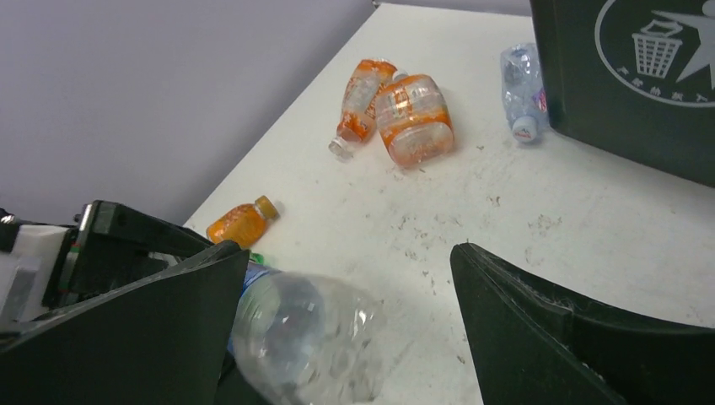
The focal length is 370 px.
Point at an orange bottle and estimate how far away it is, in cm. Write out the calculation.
Position in the image: (239, 227)
Edges: (232, 209), (256, 241)
Apparent size = √((256 - 232)² + (241 - 209)²) = 40 px
Actual size ≈ 6.9 cm
Depth = focal length × actual size / apparent size = 370 × 6.9 / 40 = 63.8 cm
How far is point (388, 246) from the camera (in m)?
0.526
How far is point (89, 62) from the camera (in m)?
0.585
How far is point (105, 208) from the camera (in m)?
0.238
